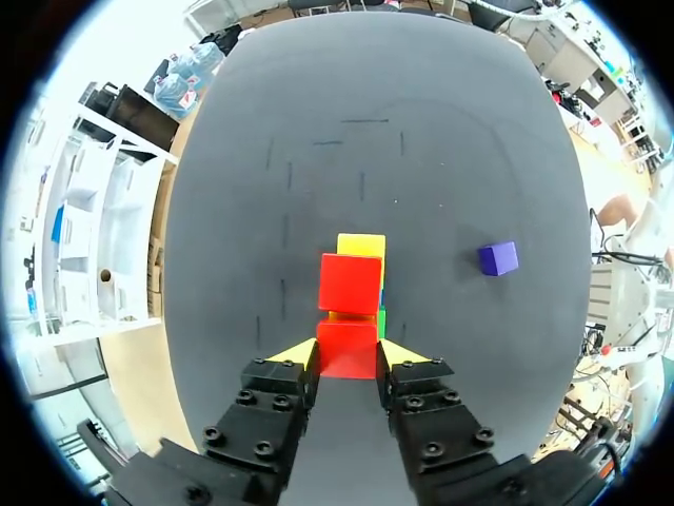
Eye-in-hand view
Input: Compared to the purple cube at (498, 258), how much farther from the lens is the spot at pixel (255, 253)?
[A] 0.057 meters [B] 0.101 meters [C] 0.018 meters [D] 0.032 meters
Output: [A] 0.057 meters
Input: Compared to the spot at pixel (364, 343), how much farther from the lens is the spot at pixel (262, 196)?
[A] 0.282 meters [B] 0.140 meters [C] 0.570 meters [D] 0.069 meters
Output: [B] 0.140 meters
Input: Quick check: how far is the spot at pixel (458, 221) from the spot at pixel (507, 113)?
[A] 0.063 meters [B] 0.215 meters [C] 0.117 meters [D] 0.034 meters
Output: [B] 0.215 meters
